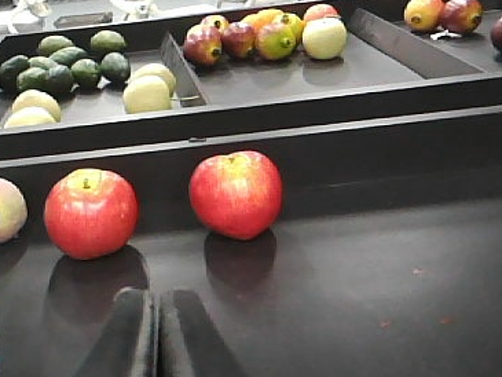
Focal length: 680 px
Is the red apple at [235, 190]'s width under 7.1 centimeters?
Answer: nope
